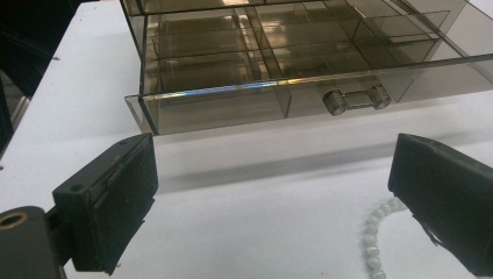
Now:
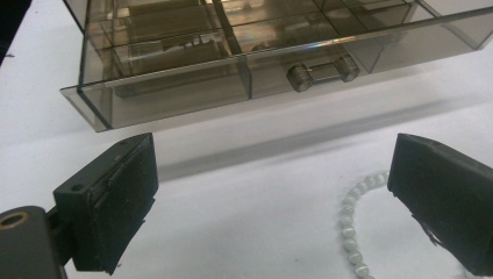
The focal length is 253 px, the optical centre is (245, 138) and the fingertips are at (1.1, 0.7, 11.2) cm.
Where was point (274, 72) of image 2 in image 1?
[311, 96]
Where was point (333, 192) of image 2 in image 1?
[357, 211]
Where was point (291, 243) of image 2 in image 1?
[317, 257]
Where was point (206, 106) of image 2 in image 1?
[244, 121]
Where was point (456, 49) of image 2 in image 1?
[479, 86]
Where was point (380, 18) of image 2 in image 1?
[406, 50]
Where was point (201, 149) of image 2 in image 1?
[233, 160]
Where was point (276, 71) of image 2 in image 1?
[312, 95]
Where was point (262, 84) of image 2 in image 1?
[298, 105]
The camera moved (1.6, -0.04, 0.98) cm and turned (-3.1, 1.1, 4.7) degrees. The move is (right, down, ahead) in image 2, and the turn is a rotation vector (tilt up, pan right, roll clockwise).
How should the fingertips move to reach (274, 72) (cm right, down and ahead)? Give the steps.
Match in image 1: (311, 96)
Lens distortion: small
With the camera's turn undone = (311, 96) rotated by (3.1, -1.1, -4.7) degrees = (302, 77)
Parallax in x = 302 − 274 = 28 px
Pixels from centre = 302 − 245 = 57 px
Depth = (focal length × move right − pixels from centre × move ahead) ÷ parallax = (253 × 1.6 − 57 × 0.98) ÷ 28 = (404.8 − 55.86) ÷ 28 = 348.94 ÷ 28 = 12.5 cm
Right of the camera = (x − centre x) × depth ÷ focal length = (274 − 245) × 12.5 ÷ 253 = 1.4 cm
Down from the camera = (y − centre y) × depth ÷ focal length = (72 − 138) × 12.5 ÷ 253 = -3.3 cm
Offset = (right, down, depth) − fingertips = (1.4, -3.3, 12.5) − (1.1, 0.7, 11.2) = (0.3, -4.0, 1.3) cm
If I closed now, would that point be between the fingertips? no
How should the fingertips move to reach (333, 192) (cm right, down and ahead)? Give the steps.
Match in image 1: (357, 211)
Lens distortion: small
With the camera's turn undone = (357, 211) rotated by (3.1, -1.1, -4.7) degrees = (355, 187)
Parallax in x = 355 − 333 = 22 px
Pixels from centre = 355 − 245 = 110 px
Depth = (focal length × move right − pixels from centre × move ahead) ÷ parallax = (253 × 1.6 − 110 × 0.98) ÷ 22 = (404.8 − 107.8) ÷ 22 = 297 ÷ 22 = 13.5 cm
Right of the camera = (x − centre x) × depth ÷ focal length = (333 − 245) × 13.5 ÷ 253 = 4.7 cm
Down from the camera = (y − centre y) × depth ÷ focal length = (192 − 138) × 13.5 ÷ 253 = 2.9 cm
Offset = (right, down, depth) − fingertips = (4.7, 2.9, 13.5) − (1.1, 0.7, 11.2) = (3.6, 2.2, 2.3) cm
If I closed now, would that point be between the fingertips? no
